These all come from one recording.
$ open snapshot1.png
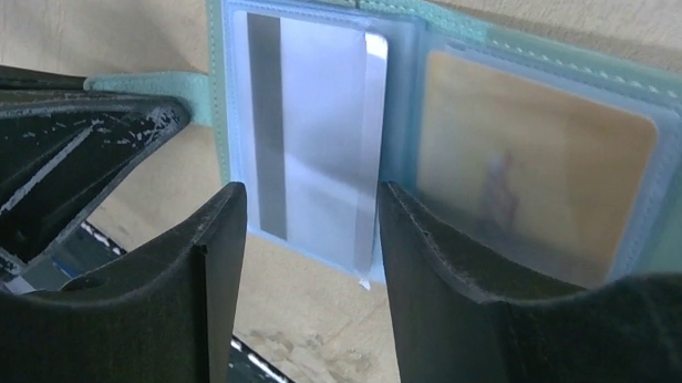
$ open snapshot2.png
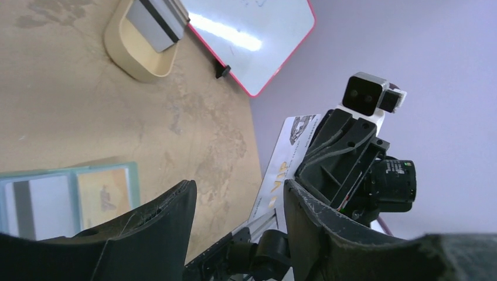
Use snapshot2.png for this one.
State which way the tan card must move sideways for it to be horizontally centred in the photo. Right
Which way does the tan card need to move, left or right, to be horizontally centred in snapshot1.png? Left
